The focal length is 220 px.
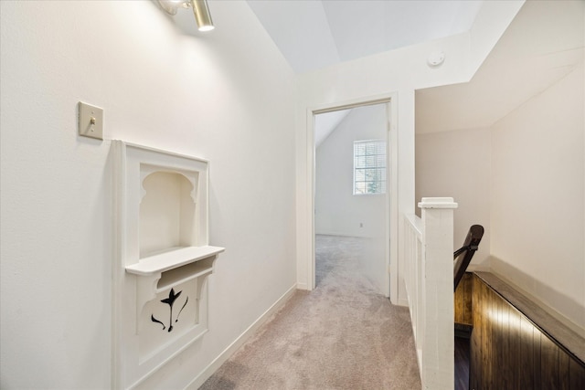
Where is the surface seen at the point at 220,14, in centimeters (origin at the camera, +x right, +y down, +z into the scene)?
(-45, -113, 139)

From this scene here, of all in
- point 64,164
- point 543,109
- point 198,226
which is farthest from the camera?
point 543,109

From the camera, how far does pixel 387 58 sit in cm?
217

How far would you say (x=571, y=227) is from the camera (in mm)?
1725

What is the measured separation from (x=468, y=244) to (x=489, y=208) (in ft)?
6.41

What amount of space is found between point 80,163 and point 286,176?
1.67 metres

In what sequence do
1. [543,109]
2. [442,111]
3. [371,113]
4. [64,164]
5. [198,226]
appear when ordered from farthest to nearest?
[371,113] → [442,111] → [543,109] → [198,226] → [64,164]

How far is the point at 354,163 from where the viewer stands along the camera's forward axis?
595 centimetres

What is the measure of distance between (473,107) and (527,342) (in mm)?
2224

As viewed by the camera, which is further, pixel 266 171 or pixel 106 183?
pixel 266 171

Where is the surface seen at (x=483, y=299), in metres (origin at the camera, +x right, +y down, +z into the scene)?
(2.02, 1.10, 2.34)

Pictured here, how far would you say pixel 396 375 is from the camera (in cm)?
130

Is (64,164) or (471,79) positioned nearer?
(64,164)

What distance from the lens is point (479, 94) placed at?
215 cm

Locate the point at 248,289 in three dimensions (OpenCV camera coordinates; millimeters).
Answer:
(-326, 693, 1630)

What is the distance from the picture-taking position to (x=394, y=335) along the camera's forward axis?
1662 millimetres

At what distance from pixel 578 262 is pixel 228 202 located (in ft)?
8.61

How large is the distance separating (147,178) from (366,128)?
18.8ft

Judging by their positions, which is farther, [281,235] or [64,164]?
[281,235]

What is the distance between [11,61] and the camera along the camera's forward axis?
60cm

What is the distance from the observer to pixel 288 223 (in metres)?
2.32

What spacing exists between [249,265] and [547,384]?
6.51 ft

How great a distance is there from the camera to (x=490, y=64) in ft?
5.39
